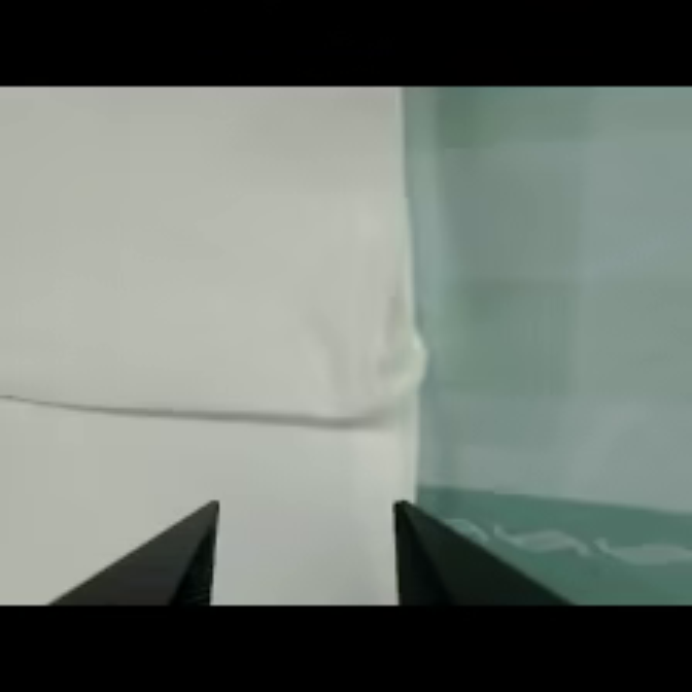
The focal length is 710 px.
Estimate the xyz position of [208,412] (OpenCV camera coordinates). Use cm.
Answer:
(-4.0, 1.2, 30.6)

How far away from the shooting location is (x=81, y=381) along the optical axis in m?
0.330

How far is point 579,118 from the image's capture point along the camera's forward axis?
18.7 cm

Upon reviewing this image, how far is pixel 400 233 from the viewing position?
0.225 m

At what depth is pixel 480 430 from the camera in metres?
0.253

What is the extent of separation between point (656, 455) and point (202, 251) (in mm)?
171

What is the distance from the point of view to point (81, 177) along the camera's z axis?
268 mm

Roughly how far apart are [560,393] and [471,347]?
3.2 centimetres

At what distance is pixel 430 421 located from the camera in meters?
0.260

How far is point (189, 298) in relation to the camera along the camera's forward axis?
277 mm

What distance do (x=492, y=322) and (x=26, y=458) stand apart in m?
0.262

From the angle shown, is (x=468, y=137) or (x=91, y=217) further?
(x=91, y=217)

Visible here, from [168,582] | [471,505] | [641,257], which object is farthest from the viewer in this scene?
[471,505]

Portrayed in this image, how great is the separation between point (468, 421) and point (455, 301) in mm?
48

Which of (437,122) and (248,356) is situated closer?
(437,122)

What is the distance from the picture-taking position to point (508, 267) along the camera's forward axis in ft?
0.709

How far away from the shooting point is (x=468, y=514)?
0.277m

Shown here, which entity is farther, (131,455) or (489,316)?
(131,455)

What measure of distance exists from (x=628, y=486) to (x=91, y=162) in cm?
22.3

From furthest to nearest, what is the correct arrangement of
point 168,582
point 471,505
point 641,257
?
point 471,505 > point 641,257 > point 168,582

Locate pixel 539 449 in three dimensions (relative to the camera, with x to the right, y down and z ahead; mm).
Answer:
(83, 23, 247)

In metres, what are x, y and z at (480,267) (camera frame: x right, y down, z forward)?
(0.056, -0.036, 0.220)
